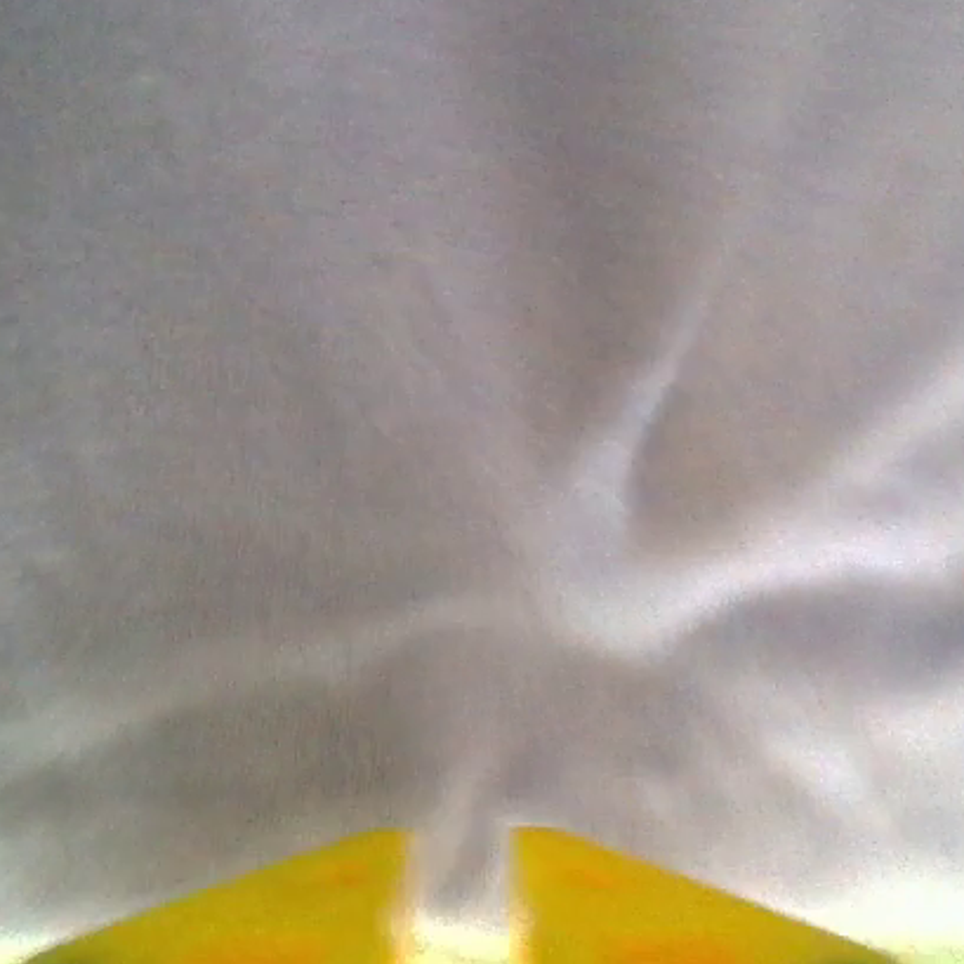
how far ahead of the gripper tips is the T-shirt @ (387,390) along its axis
0.030 m.
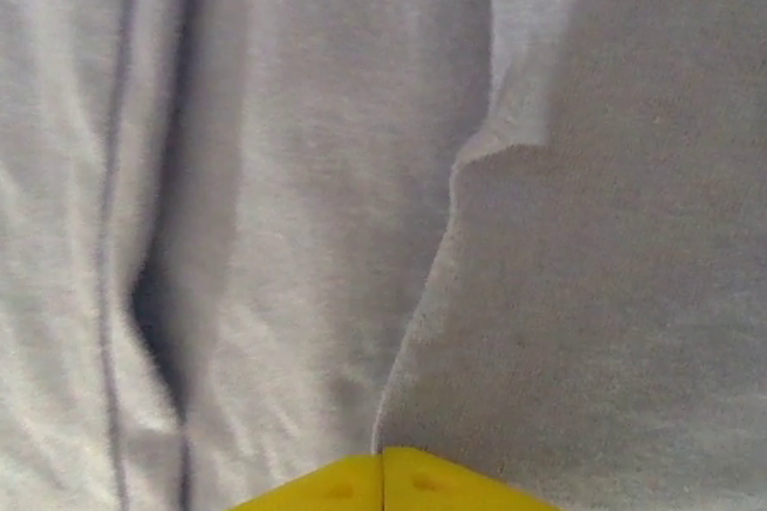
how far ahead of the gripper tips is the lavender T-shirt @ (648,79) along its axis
0.015 m.
